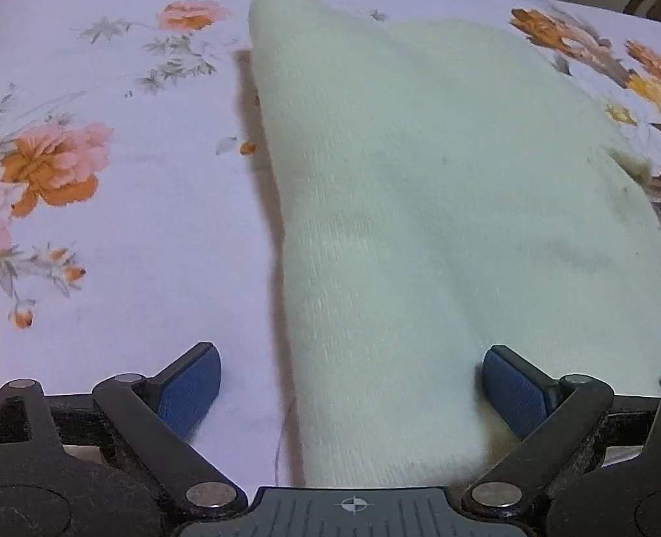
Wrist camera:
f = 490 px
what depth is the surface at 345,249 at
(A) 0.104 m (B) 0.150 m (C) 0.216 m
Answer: B
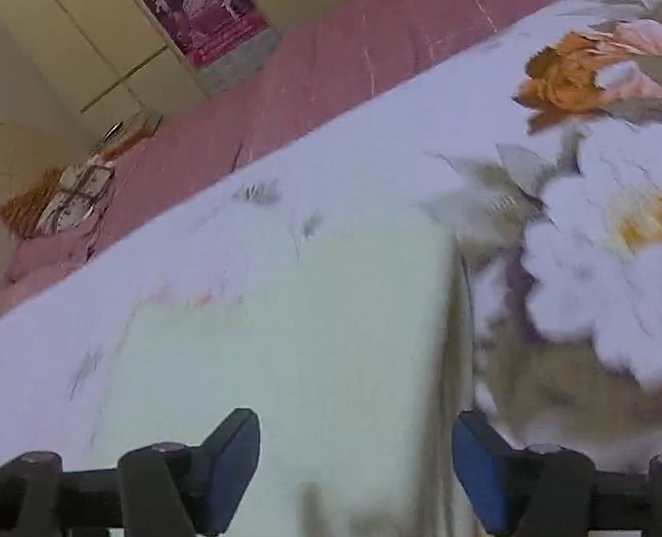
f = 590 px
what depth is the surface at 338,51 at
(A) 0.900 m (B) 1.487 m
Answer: B
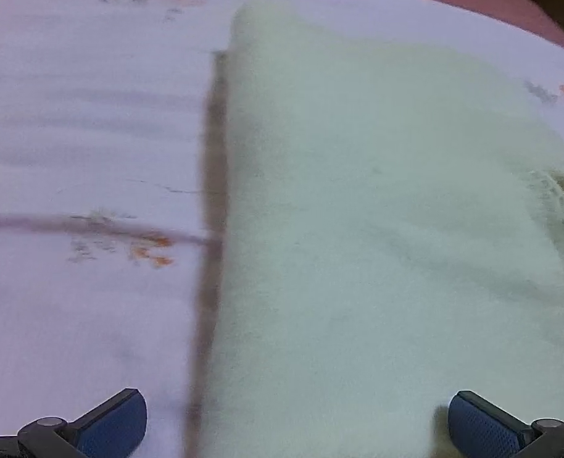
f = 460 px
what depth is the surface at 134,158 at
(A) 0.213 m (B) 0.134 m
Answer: A
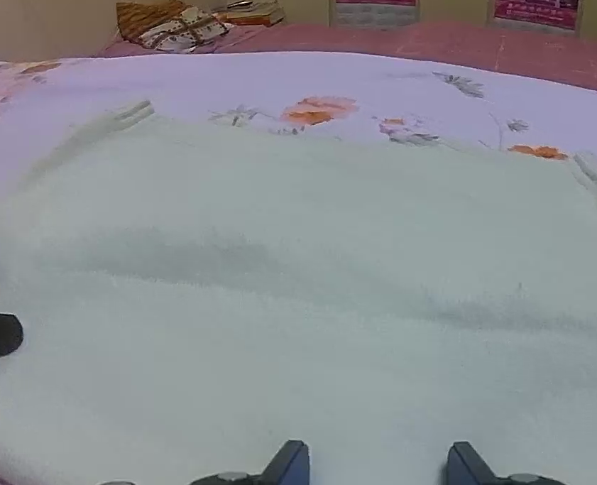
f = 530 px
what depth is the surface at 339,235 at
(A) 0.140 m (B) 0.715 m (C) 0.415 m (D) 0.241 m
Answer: D
